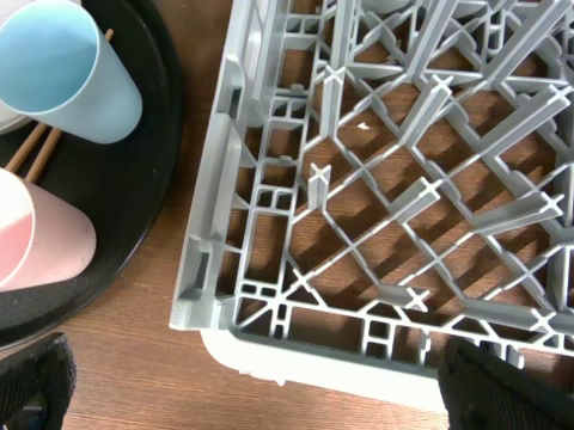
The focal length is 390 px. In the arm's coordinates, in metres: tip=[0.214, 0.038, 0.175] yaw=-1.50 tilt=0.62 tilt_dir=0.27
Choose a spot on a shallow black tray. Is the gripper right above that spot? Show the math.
Shallow black tray: pixel (110, 178)
Going straight down, the gripper lands at: (291, 311)
Gap right in the image ≈ -0.143 m
Gap up in the image ≈ 0.100 m
Image right, in the arm's axes = (cos(yaw), sin(yaw)) = (cos(-1.50), sin(-1.50)) = (0.071, -0.997)
Image up, in the arm's axes = (-sin(yaw), cos(yaw)) = (0.997, 0.071)
Move = gap right · image right + gap up · image up = -0.143 · (0.071, -0.997) + 0.100 · (0.997, 0.071) = (0.090, 0.150) m
New position = tip + move = (0.214, 0.038) + (0.090, 0.150) = (0.304, 0.188) m
Length of the move = √(0.090² + 0.150²) = 0.175 m
Lined up (within 0.02 m)? 0.175 ≥ 0.02, so no
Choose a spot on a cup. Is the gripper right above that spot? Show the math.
Cup: pixel (60, 78)
Going straight down, the gripper lands at: (291, 311)
Gap right in the image ≈ -0.166 m
Gap up in the image ≈ 0.166 m
Image right, in the arm's axes = (cos(yaw), sin(yaw)) = (cos(-1.50), sin(-1.50)) = (0.071, -0.997)
Image up, in the arm's axes = (-sin(yaw), cos(yaw)) = (0.997, 0.071)
Move = gap right · image right + gap up · image up = -0.166 · (0.071, -0.997) + 0.166 · (0.997, 0.071) = (0.154, 0.177) m
New position = tip + move = (0.214, 0.038) + (0.154, 0.177) = (0.368, 0.215) m
Length of the move = √(0.154² + 0.177²) = 0.235 m
Lined up (within 0.02 m)? 0.235 ≥ 0.02, so no
